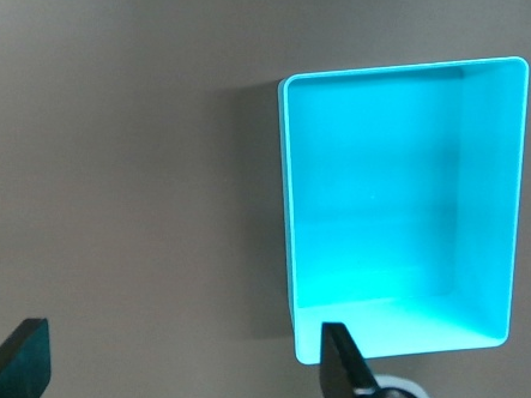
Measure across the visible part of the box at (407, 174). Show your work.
Physical span ≈ 31.0 cm
Endpoints: (402, 66), (417, 353)
Span in the image = √((417 − 402)² + (353 − 66)²) = 287 px
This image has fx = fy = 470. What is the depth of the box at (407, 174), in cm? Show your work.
Distance from the camera = focal length × physical span / span in the image = 470 × 31.0 / 287 = 50.8 cm
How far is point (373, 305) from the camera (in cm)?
56.4
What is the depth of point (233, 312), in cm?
56.0
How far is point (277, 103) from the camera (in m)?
0.503
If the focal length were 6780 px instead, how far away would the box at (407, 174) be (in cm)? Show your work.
Distance from the camera = focal length × physical span / span in the image = 6780 × 31.0 / 287 = 732.3 cm
